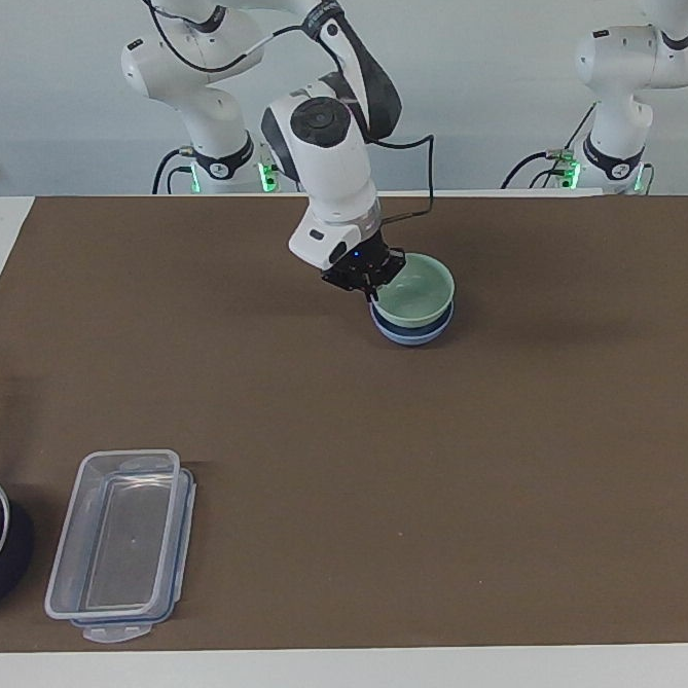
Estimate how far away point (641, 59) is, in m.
1.113
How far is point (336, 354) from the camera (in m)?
1.033
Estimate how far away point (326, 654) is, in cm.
77.7
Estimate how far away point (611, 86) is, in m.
1.150
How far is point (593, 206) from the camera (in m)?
1.243
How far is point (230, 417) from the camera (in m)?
0.965
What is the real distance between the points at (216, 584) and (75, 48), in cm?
144.8
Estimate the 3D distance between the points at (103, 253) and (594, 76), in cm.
94.7
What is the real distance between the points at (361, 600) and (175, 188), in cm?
102.5
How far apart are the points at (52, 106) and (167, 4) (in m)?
0.984
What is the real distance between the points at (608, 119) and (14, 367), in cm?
113.5
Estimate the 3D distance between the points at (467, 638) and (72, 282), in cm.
87.6
